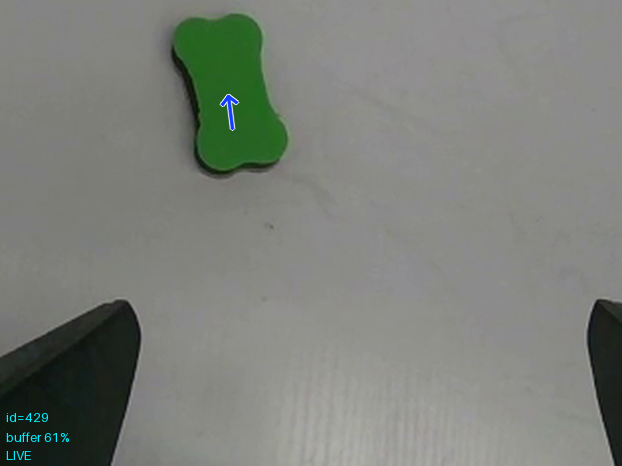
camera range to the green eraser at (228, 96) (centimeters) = 35.4
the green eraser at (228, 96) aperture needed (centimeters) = 3.4
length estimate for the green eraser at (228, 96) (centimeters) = 7.2
